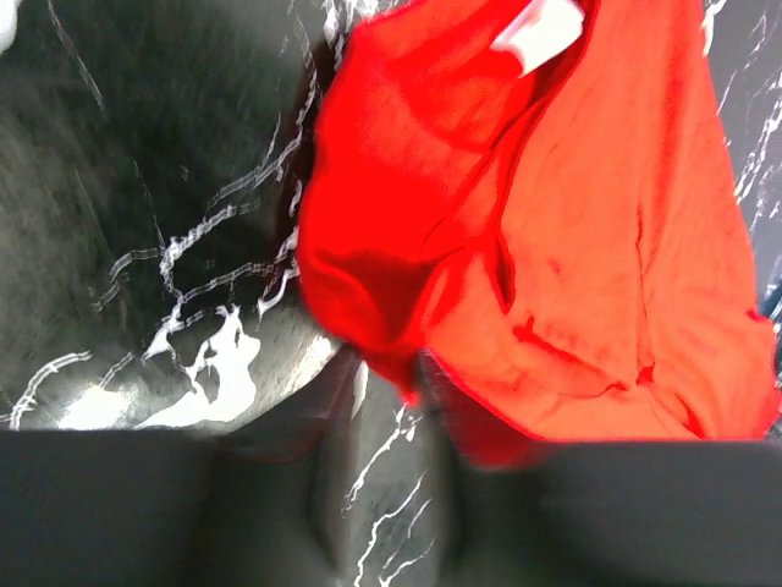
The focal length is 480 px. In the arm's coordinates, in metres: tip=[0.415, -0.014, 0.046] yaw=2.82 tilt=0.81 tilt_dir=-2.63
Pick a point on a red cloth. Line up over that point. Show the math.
Red cloth: at (539, 229)
Going straight down, the gripper lands at: (356, 341)
Error right in the picture ≈ 0.096 m
Error up in the picture ≈ 0.030 m
Picture right, in the arm's axes = (cos(yaw), sin(yaw)) = (cos(2.82), sin(2.82)) = (-0.949, 0.316)
Picture up, in the arm's axes = (-sin(yaw), cos(yaw)) = (-0.316, -0.949)
Move = error right × picture right + error up × picture up = 0.096 × (-0.949, 0.316) + 0.030 × (-0.316, -0.949) = (-0.101, 0.002) m
Target = tip + move = (0.415, -0.014) + (-0.101, 0.002) = (0.314, -0.012) m
Distance to move = √((-0.101)² + 0.002²) = 0.101 m
Already lined up (within 0.02 m)? 0.101 ≥ 0.02, so no
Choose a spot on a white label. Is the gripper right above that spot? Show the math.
White label: at (550, 25)
Going straight down, the gripper lands at: (356, 341)
Error right in the picture ≈ 0.086 m
Error up in the picture ≈ 0.109 m
Picture right, in the arm's axes = (cos(yaw), sin(yaw)) = (cos(2.82), sin(2.82)) = (-0.949, 0.316)
Picture up, in the arm's axes = (-sin(yaw), cos(yaw)) = (-0.316, -0.949)
Move = error right × picture right + error up × picture up = 0.086 × (-0.949, 0.316) + 0.109 × (-0.316, -0.949) = (-0.116, -0.076) m
Target = tip + move = (0.415, -0.014) + (-0.116, -0.076) = (0.299, -0.090) m
Distance to move = √((-0.116)² + (-0.076)²) = 0.139 m
Lined up (within 0.02 m)? 0.139 ≥ 0.02, so no
